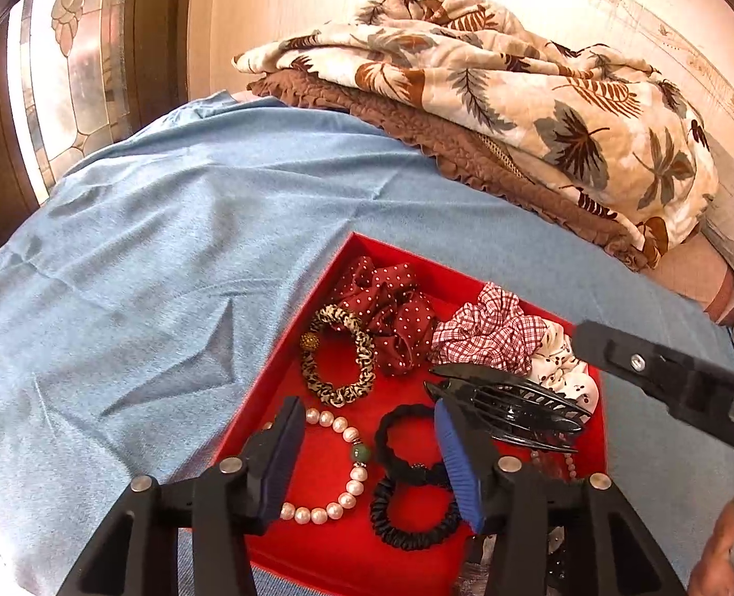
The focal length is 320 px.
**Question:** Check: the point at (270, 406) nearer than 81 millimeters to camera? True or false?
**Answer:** false

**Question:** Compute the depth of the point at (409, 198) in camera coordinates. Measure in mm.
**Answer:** 379 millimeters

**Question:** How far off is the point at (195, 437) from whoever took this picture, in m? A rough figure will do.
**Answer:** 0.16 meters

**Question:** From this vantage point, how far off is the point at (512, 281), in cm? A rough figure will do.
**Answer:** 31 centimeters

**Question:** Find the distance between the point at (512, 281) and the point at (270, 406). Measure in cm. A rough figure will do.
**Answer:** 27 centimeters

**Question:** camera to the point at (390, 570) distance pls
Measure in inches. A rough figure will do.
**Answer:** 5 inches

